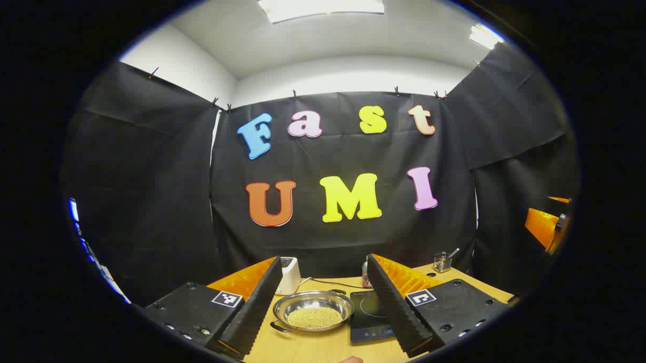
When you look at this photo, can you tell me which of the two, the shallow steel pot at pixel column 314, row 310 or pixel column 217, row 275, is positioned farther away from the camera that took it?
Pixel column 217, row 275
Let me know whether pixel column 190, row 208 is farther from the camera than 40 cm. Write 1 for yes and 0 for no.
1
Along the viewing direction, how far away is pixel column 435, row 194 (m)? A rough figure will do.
Roughly 0.89 m
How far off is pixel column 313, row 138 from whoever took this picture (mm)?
Roughly 1073 mm
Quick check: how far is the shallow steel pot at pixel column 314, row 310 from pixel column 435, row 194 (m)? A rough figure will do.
Roughly 0.96 m
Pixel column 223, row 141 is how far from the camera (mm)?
Roughly 1066 mm
